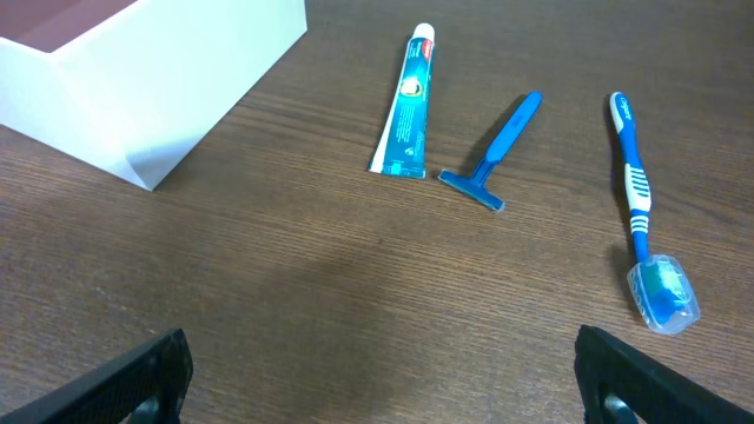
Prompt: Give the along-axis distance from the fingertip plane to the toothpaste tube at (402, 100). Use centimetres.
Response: 19.6 cm

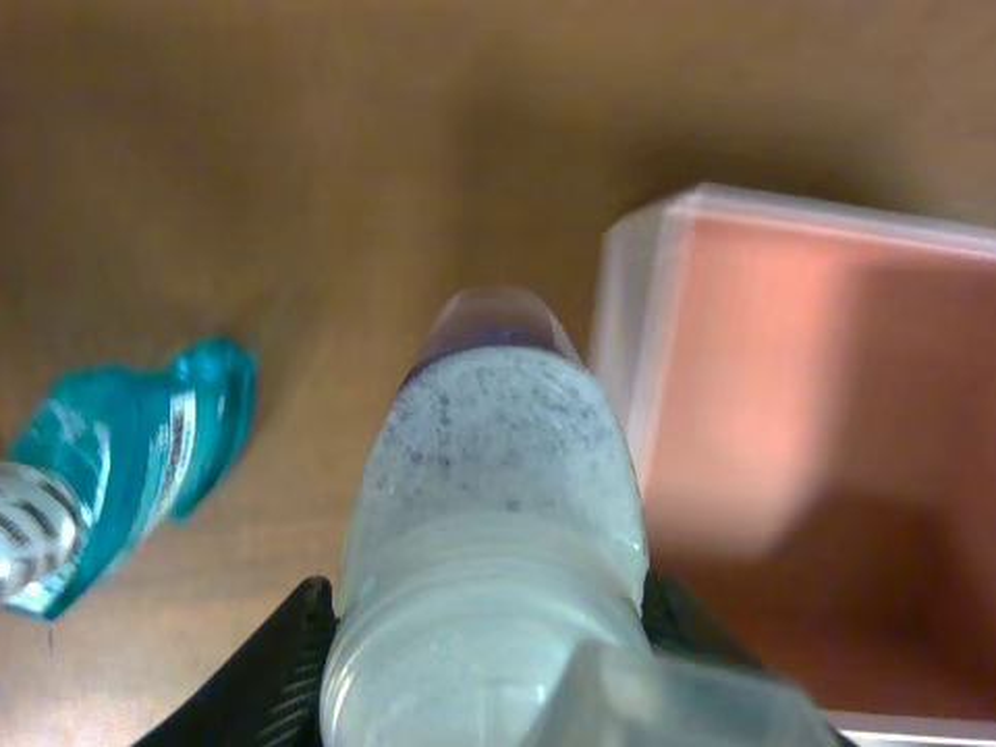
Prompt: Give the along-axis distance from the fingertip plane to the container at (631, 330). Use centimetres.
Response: 18.6 cm

